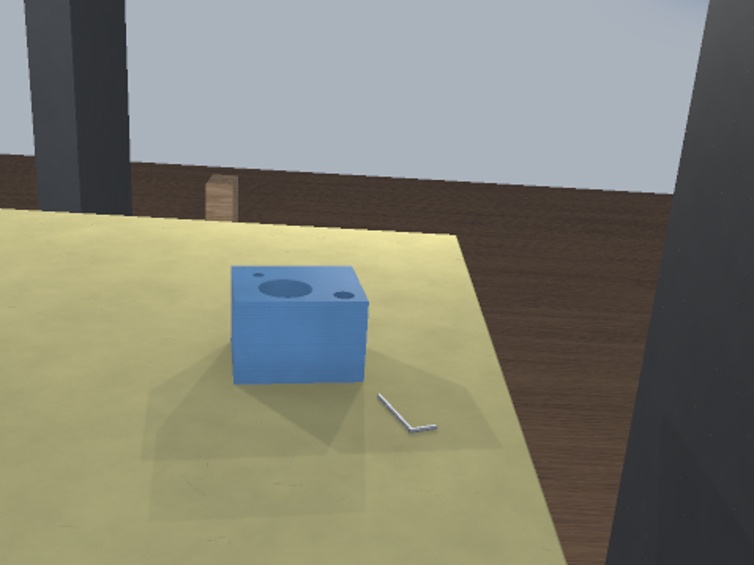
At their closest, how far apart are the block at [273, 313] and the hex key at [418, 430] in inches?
1.3
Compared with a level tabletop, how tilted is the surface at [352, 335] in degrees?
90
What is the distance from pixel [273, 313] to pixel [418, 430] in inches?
6.4
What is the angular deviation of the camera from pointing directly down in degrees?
71
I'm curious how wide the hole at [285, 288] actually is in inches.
2.0
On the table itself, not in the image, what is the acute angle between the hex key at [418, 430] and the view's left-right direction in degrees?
66
